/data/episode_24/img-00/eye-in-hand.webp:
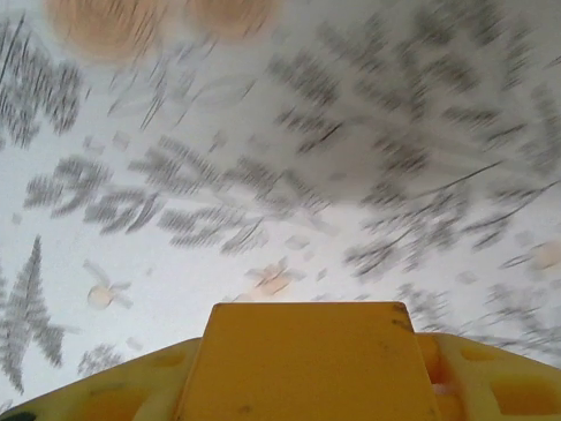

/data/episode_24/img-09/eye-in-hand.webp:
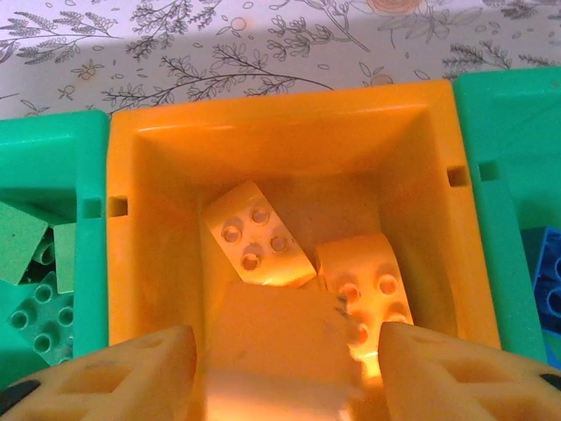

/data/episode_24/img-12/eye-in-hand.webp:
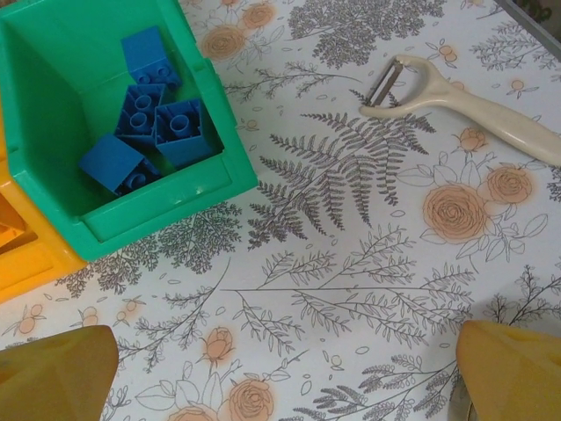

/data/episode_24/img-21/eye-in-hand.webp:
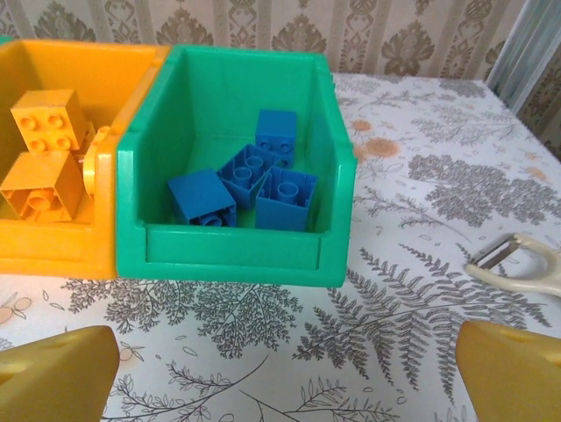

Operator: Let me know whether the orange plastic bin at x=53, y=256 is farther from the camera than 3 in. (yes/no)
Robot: Yes.
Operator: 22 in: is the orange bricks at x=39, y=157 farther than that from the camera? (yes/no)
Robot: No.
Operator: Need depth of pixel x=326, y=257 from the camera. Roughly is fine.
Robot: Approximately 7 in.
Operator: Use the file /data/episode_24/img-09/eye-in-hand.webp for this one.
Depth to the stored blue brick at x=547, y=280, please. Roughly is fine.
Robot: Approximately 6 in.
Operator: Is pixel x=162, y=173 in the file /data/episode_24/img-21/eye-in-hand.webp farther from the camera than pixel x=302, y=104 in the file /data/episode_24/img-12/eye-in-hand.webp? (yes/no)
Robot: No.
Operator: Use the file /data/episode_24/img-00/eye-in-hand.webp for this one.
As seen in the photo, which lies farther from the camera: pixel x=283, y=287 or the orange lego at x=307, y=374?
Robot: Pixel x=283, y=287.
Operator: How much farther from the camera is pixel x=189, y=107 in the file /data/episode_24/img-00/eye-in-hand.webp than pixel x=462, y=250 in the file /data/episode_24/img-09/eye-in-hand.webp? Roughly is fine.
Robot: 2 in.
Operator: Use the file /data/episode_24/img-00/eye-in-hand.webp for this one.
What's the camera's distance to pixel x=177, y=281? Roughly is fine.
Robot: Approximately 7 in.
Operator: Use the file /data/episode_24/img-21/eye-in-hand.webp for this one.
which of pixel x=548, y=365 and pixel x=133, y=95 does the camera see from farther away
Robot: Pixel x=133, y=95.
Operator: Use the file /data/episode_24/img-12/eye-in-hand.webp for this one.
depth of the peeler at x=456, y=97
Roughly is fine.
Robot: Approximately 9 in.
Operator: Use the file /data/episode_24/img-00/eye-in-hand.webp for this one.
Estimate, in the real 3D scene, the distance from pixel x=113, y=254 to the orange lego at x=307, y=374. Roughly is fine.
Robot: Approximately 5 in.
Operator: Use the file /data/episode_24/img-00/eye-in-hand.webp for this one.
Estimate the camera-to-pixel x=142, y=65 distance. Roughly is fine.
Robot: Approximately 6 in.
